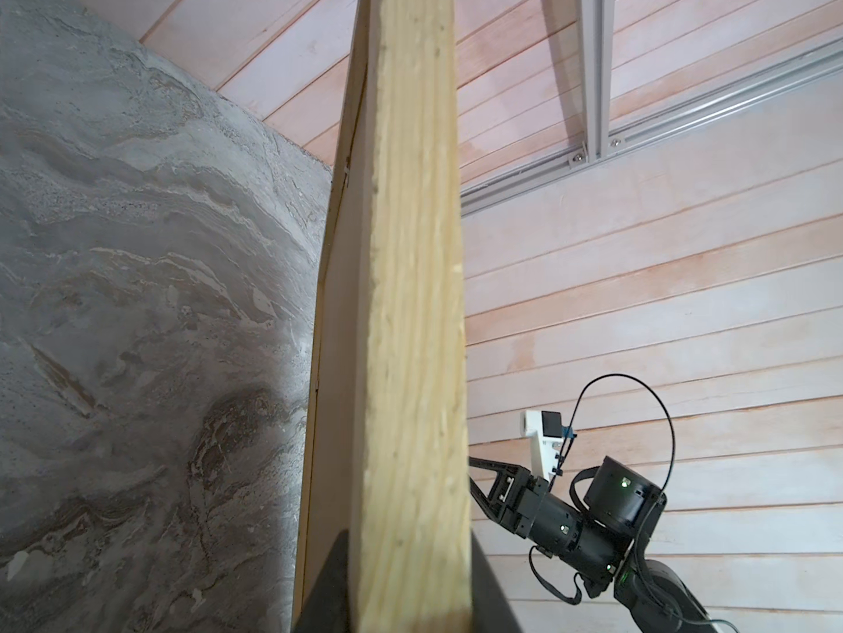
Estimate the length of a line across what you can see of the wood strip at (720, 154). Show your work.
Actual size ~ 11.2 cm
Opposite edges: (709, 125), (735, 193)
Size in pixels = sqrt((735 - 709)**2 + (193 - 125)**2) = 73 px
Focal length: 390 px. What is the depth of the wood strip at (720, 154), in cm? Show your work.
Depth = focal length * actual size / size in pixels = 390 * 11.2 / 73 = 59.8 cm
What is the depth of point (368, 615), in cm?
5.9
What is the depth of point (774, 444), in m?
0.597
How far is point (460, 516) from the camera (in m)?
0.065
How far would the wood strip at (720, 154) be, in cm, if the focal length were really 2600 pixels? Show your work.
Depth = focal length * actual size / size in pixels = 2600 * 11.2 / 73 = 398.9 cm
